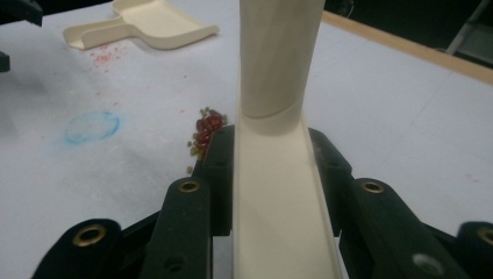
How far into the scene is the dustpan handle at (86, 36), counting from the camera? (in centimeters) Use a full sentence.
The z-distance from the camera to the dustpan handle at (86, 36) is 32.8 centimeters.
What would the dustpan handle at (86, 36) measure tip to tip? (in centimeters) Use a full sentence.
At full length, the dustpan handle at (86, 36) measures close to 8.5 centimeters.
